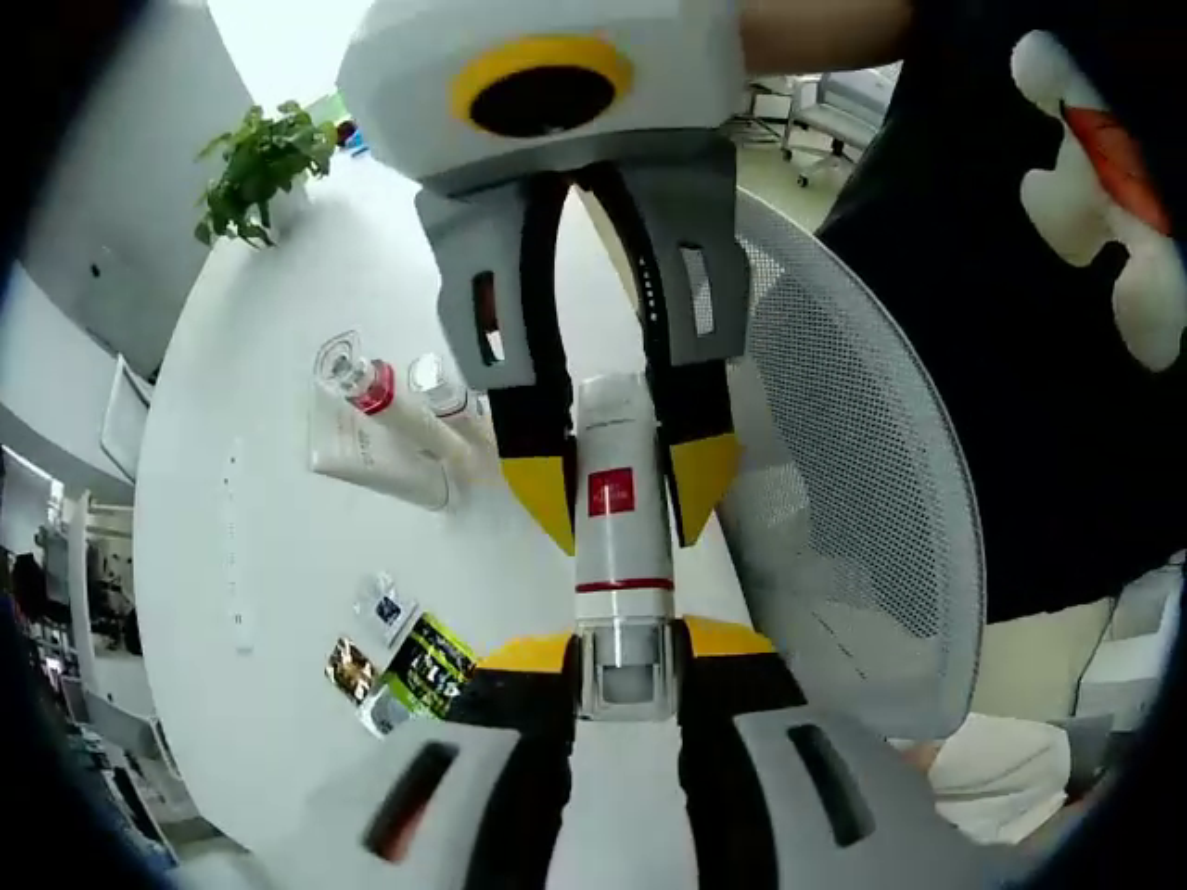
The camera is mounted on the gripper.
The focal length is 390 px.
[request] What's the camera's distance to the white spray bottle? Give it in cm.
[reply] Approximately 12.2 cm
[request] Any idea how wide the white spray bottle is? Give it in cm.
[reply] Approximately 2.9 cm
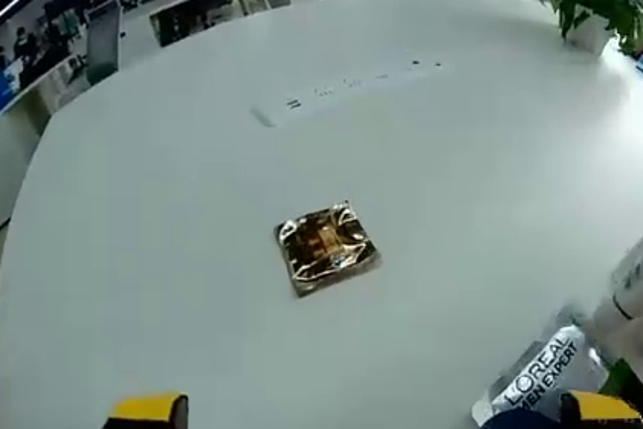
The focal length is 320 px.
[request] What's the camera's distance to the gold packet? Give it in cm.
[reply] Approximately 23.3 cm
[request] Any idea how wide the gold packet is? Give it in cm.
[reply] Approximately 6.2 cm
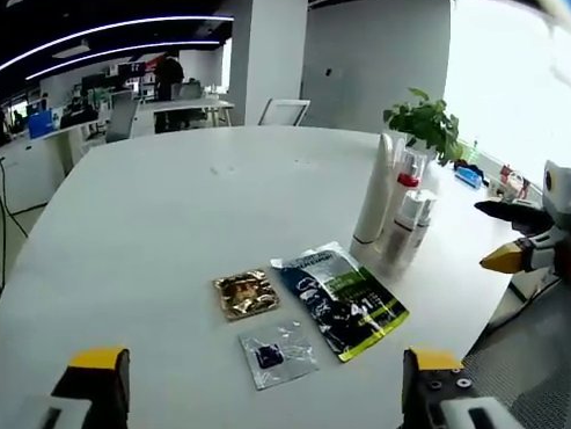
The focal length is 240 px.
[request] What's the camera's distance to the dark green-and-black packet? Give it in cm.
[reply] Approximately 27.1 cm
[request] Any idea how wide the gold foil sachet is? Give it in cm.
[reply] Approximately 6.2 cm
